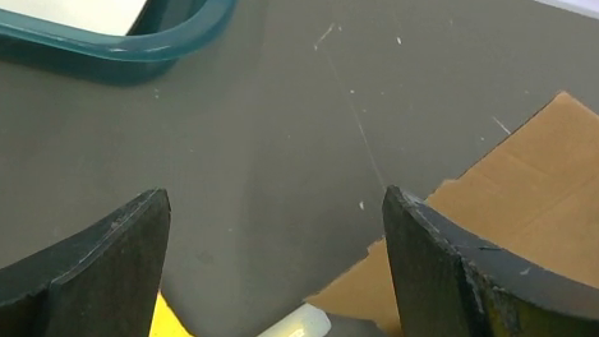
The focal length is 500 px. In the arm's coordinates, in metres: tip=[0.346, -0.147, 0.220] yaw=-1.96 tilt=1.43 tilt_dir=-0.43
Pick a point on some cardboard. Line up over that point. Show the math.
Cardboard: at (572, 195)
Where the gripper would land: (185, 328)
Error right in the image ≈ 0.151 m
Error up in the image ≈ 0.036 m
Image right, in the arm's axes = (cos(yaw), sin(yaw)) = (cos(-1.96), sin(-1.96)) = (-0.379, -0.925)
Image up, in the arm's axes = (-sin(yaw), cos(yaw)) = (0.925, -0.379)
Move = error right · image right + error up · image up = 0.151 · (-0.379, -0.925) + 0.036 · (0.925, -0.379) = (-0.024, -0.153) m
Goal = tip + move = (0.346, -0.147) + (-0.024, -0.153) = (0.322, -0.300) m
Length of the move = √((-0.024)² + (-0.153)²) = 0.155 m
Lined up before moving (within 0.02 m)? 0.155 ≥ 0.02, so no
